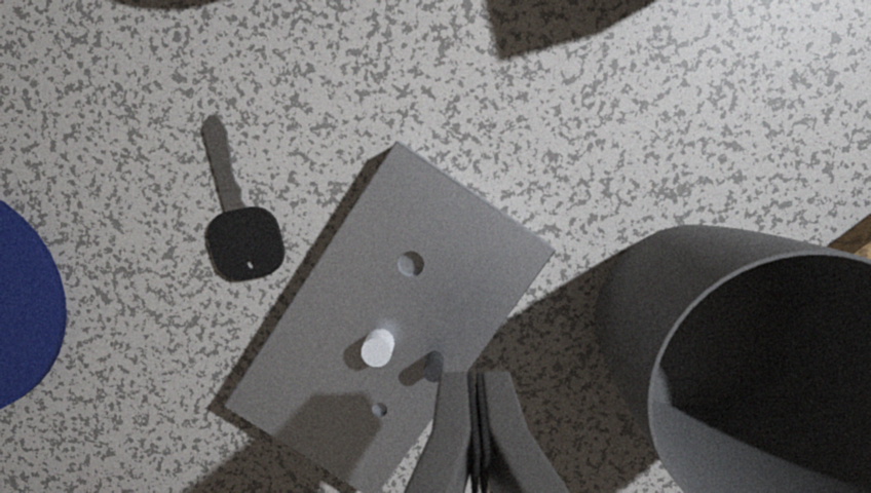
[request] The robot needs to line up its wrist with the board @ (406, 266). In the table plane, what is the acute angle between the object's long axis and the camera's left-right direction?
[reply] 56°
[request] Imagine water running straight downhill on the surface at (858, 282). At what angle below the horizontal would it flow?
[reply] 89°
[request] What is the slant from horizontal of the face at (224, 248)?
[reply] 0°
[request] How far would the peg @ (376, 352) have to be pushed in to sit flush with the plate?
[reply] 1 cm
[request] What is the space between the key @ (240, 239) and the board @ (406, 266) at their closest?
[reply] 1 cm
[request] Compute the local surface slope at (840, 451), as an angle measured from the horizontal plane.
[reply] 88°
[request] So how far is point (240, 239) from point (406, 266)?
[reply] 6 cm
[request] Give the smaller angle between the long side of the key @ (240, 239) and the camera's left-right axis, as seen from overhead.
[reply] 78°
